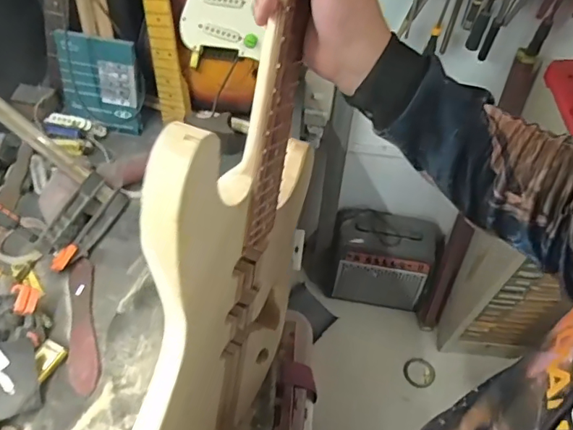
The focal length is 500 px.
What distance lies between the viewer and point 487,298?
4.216 feet

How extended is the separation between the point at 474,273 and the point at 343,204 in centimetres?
45.3

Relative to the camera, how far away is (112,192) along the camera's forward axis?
0.906 m

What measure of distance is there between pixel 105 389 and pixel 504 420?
0.592m

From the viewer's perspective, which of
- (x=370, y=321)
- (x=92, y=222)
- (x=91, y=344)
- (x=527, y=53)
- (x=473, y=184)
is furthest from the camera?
(x=370, y=321)

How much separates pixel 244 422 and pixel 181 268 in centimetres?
40.2

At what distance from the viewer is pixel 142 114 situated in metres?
1.028

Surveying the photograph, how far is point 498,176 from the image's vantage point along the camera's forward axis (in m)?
0.414

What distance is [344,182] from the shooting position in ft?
4.927

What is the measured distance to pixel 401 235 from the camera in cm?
151.4

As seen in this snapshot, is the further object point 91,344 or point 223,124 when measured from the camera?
point 223,124

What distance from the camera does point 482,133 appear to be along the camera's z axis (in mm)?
410

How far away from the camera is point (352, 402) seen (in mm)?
1498

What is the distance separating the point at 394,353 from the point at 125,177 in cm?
104.3

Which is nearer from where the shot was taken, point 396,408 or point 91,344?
point 91,344

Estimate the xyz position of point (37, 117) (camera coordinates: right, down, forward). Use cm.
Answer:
(-50.2, -19.7, 102.0)

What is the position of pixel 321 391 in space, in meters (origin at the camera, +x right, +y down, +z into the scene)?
(0.107, 0.535, 1.502)

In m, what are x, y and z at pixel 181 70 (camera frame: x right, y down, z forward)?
(-0.205, -0.283, 0.981)

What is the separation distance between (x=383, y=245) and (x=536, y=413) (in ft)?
3.987

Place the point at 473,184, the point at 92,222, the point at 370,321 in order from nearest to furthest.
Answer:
1. the point at 473,184
2. the point at 92,222
3. the point at 370,321

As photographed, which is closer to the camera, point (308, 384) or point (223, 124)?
point (223, 124)

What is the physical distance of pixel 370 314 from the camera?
164.8 cm

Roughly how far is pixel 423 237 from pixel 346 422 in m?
0.596
